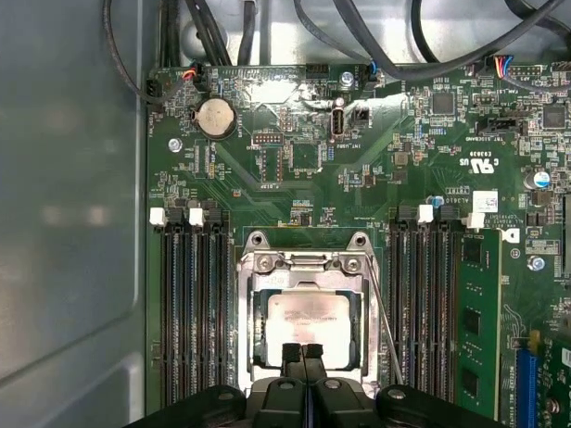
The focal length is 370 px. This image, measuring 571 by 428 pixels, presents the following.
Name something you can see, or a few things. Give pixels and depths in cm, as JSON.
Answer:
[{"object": "CPU cover", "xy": [307, 281], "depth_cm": 19.2}, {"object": "thin locking lever", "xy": [387, 327], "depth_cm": 19.5}]

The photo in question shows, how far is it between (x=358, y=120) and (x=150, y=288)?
0.14m

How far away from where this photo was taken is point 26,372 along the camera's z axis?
118 millimetres

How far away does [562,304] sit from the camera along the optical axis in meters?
0.19

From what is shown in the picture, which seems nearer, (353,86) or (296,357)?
(296,357)

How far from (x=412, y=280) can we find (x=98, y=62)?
184 mm

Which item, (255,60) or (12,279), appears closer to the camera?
(12,279)

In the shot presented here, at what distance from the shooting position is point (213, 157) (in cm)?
20.3

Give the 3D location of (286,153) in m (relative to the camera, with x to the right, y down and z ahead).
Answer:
(0.001, -0.033, 0.201)

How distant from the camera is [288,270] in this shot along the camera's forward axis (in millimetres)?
193

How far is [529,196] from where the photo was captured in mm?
195

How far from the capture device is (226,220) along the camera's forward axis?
7.95 inches

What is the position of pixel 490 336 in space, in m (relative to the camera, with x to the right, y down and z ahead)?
(0.093, 0.056, 0.165)

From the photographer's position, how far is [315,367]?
0.14 m

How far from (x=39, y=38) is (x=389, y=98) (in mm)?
159

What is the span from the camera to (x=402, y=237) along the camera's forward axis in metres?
0.20

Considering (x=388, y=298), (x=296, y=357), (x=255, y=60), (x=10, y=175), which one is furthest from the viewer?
(x=255, y=60)

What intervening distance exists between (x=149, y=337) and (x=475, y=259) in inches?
6.90
